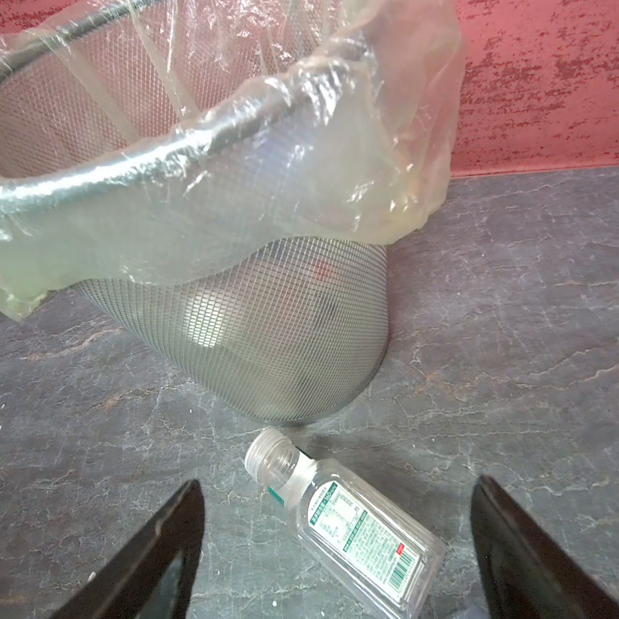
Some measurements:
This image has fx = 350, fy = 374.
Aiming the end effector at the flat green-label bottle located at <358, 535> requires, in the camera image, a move down.
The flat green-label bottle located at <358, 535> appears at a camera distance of 23 centimeters.
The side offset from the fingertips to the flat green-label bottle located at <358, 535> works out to 2 centimeters right.
